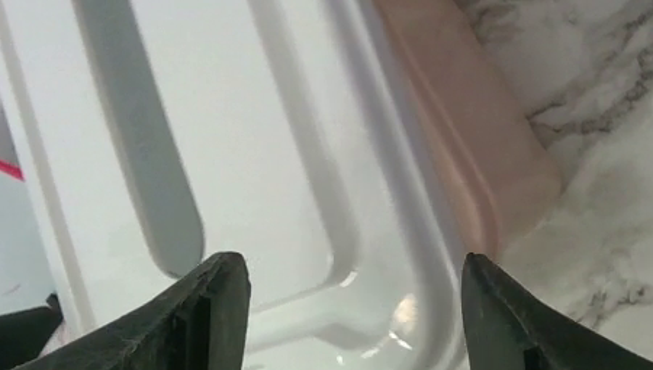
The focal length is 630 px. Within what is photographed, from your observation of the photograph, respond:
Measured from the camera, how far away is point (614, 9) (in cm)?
28.4

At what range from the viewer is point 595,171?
0.977ft

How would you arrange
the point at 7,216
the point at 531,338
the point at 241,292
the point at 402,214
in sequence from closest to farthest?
the point at 531,338 → the point at 241,292 → the point at 402,214 → the point at 7,216

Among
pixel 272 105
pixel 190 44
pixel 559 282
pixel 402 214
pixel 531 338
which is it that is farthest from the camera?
pixel 559 282

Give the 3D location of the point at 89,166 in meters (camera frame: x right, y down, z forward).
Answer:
(-0.104, -0.008, 0.286)

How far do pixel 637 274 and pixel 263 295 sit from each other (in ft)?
0.601

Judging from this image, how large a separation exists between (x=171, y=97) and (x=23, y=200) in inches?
12.65

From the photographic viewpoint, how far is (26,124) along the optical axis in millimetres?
319

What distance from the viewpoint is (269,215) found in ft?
0.714

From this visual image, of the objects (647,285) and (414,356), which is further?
(647,285)

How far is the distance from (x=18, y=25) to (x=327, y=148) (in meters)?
0.201

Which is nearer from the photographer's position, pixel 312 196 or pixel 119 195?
pixel 312 196

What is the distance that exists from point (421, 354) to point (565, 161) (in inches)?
6.51

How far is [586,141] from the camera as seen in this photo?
29.9cm

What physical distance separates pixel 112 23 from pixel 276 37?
0.093m

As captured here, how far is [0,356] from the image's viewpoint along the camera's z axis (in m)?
0.349

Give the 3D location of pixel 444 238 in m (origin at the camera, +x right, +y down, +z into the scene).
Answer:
(0.035, 0.016, 0.182)

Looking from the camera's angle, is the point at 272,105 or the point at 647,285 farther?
the point at 647,285

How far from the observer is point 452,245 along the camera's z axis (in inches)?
7.19

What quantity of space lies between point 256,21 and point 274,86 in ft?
0.074

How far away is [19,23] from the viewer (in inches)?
12.43

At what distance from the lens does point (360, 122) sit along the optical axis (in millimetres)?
188

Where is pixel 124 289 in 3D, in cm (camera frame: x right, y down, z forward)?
(-8.8, 4.6, 28.2)
